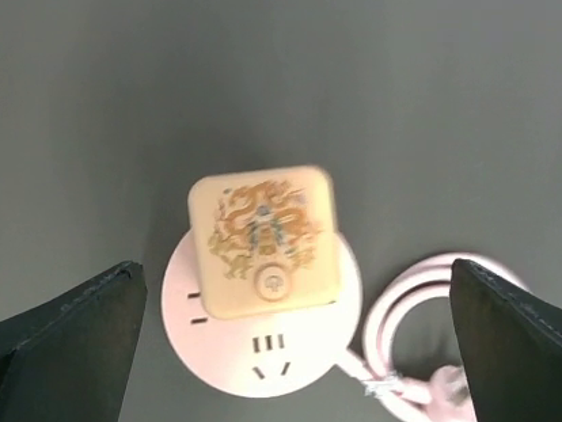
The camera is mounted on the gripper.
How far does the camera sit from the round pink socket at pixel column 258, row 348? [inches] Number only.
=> 10.5
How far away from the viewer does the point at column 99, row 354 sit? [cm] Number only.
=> 11.7
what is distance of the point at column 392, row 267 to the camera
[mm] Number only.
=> 305
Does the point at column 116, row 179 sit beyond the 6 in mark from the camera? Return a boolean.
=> True
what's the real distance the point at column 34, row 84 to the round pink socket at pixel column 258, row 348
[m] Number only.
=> 0.179
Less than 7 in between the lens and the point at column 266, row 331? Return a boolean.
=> False
